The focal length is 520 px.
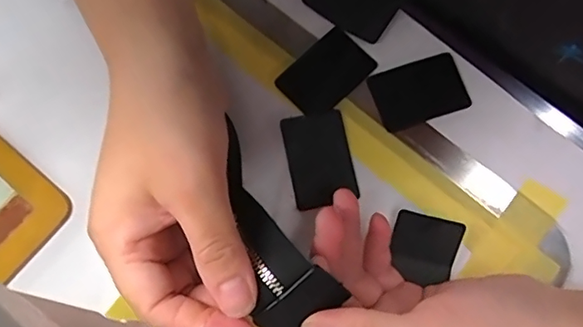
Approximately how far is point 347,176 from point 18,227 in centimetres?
17.9

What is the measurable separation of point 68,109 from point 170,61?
0.377ft

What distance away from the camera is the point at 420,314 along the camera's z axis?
8.10 inches

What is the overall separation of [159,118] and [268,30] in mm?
130

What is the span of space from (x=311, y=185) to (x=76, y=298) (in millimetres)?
140

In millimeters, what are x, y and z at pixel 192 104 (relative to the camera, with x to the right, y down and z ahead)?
(-39, -24, 207)

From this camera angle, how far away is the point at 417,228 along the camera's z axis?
27.1 cm

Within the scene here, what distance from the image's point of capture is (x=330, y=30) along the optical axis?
1.012ft

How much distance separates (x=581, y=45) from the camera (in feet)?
0.86

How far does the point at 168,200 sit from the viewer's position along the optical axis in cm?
20.0

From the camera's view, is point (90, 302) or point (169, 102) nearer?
point (169, 102)

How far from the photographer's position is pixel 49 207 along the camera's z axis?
28.2cm

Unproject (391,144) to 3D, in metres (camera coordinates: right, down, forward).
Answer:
(0.056, -0.011, 0.293)

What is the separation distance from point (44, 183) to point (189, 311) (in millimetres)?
131

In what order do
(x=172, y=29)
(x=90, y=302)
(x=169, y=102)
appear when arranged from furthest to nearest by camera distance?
1. (x=90, y=302)
2. (x=172, y=29)
3. (x=169, y=102)

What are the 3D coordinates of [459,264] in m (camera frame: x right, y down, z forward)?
(0.090, 0.054, 0.278)

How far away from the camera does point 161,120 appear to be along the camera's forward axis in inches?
7.94

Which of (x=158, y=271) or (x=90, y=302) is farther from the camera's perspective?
(x=90, y=302)

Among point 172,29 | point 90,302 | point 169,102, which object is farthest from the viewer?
point 90,302

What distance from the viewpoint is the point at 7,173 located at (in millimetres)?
286

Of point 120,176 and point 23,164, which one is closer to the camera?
point 120,176

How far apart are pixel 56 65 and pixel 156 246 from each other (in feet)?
0.49

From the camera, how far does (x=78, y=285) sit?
0.28 m
